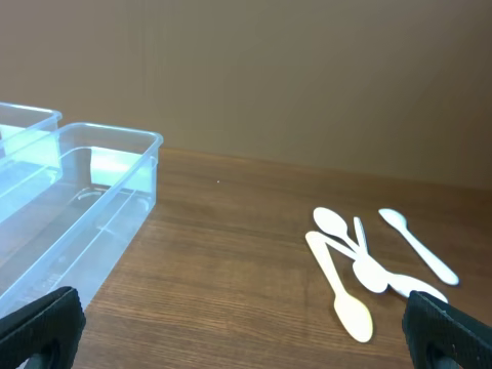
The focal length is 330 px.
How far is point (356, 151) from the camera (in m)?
0.610
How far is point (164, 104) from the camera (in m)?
0.598
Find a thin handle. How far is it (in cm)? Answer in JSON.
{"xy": [443, 271], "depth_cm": 39.8}
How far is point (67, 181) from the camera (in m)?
0.473
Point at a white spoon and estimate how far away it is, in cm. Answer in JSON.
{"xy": [393, 216], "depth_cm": 49.3}
